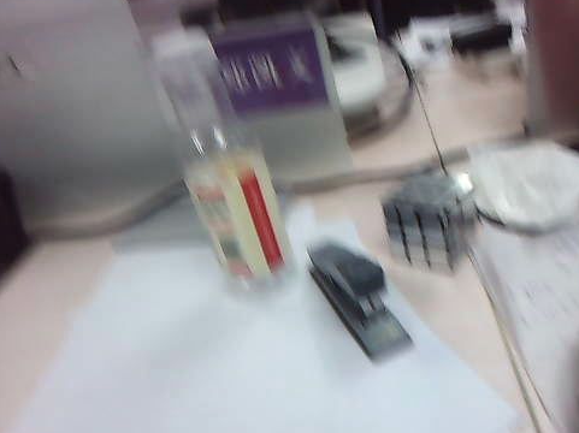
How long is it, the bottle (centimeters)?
19.6 centimeters

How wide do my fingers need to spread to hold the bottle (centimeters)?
5.9 centimeters

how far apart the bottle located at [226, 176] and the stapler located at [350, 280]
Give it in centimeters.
12.5 centimeters

